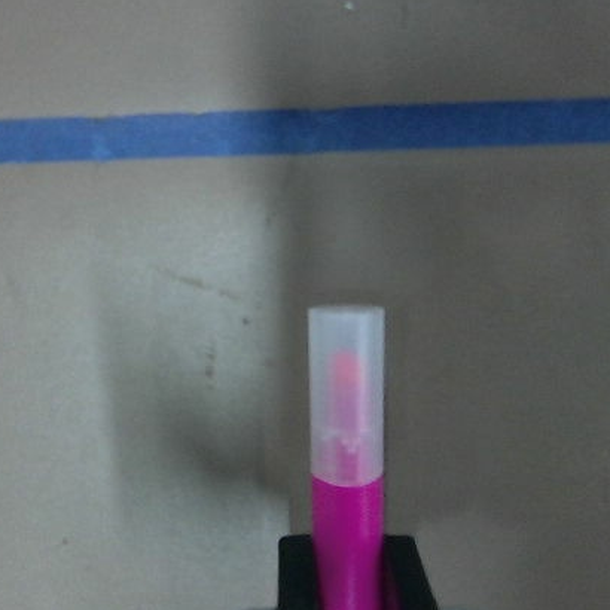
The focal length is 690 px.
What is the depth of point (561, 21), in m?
0.16
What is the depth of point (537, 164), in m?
0.16
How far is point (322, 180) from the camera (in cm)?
16.2
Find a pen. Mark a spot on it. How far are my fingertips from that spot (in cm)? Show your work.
Where the fingertips would meet: at (346, 580), depth ≈ 16.0 cm
Pen: at (345, 334), depth ≈ 14.1 cm
Forward = object depth − fingertip depth = 14.1 − 16.0 = -1.9 cm
Right of the fingertips ≈ -0.2 cm
Down from the fingertips ≈ -5.7 cm
Distance = √(forward² + right² + down²) = √((-1.9)² + (-0.2)² + (-5.7)²) = 6.0 cm
